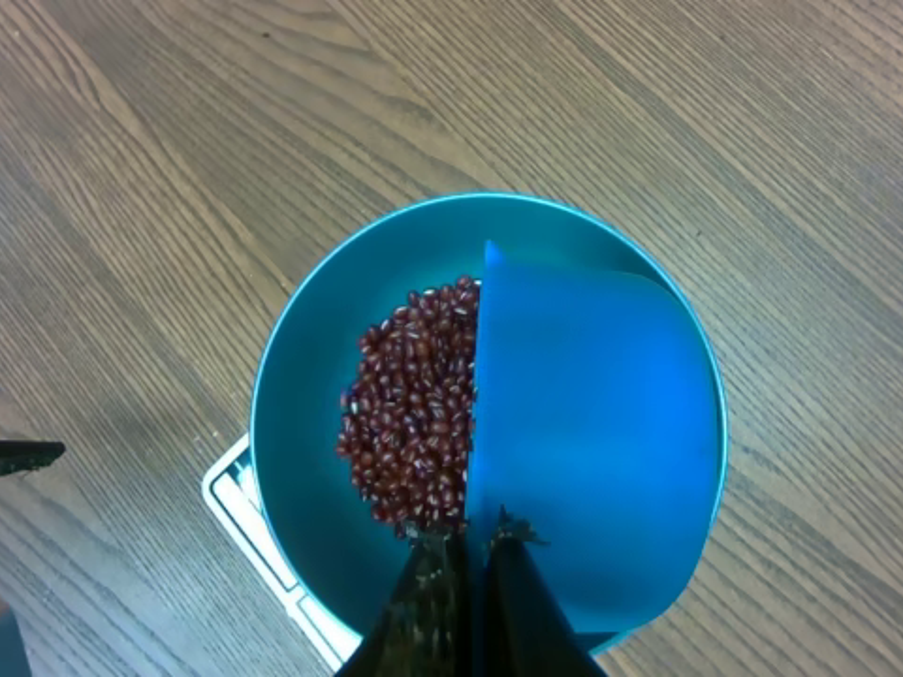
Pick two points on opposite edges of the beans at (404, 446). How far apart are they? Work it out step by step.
Actual size ~ 10.6 cm
Opposite edges: (400, 536), (411, 294)
Size in pixels = sqrt((411 - 400)**2 + (536 - 294)**2) = 242 px
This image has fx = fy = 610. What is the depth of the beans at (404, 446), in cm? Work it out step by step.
Depth = focal length * actual size / size in pixels = 610 * 10.6 / 242 = 26.7 cm
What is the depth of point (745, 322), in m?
0.307
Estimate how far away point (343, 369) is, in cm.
26.9
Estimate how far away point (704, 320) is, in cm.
30.9
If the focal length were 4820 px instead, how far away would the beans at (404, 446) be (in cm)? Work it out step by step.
Depth = focal length * actual size / size in pixels = 4820 * 10.6 / 242 = 211.1 cm
